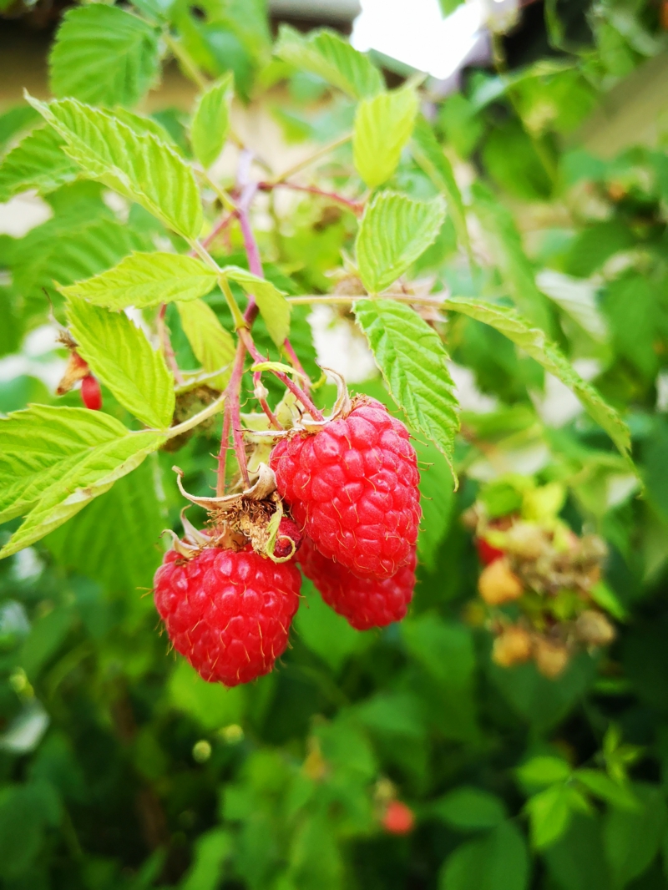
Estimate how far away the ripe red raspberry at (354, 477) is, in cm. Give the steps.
Edge pixels: (317, 426), (396, 572)
Real span ≈ 1.8 cm
Apparent span = √((396 − 317)² + (572 − 426)²) = 166 px
Focal length ≈ 650 px
Depth = focal length × real span ÷ apparent span = 650 × 1.8 ÷ 166 = 7.0 cm
